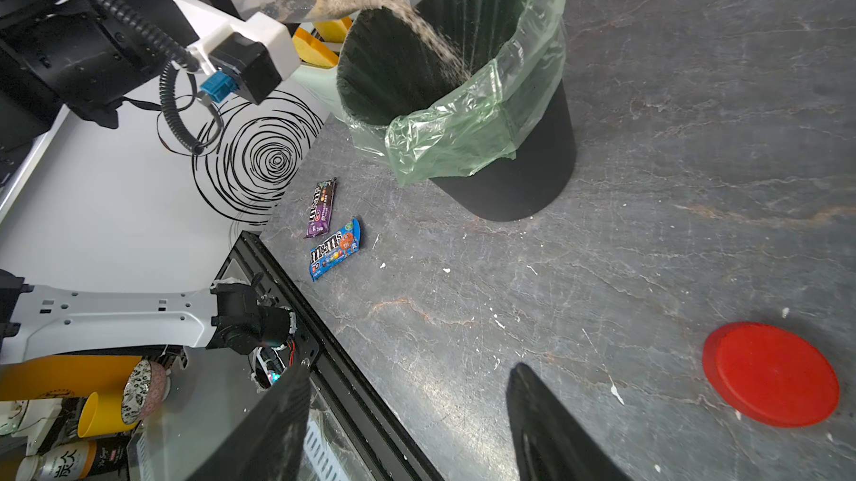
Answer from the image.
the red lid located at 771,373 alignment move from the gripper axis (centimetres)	27.6 to the right; 13.3 down
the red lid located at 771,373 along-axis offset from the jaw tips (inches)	4.0
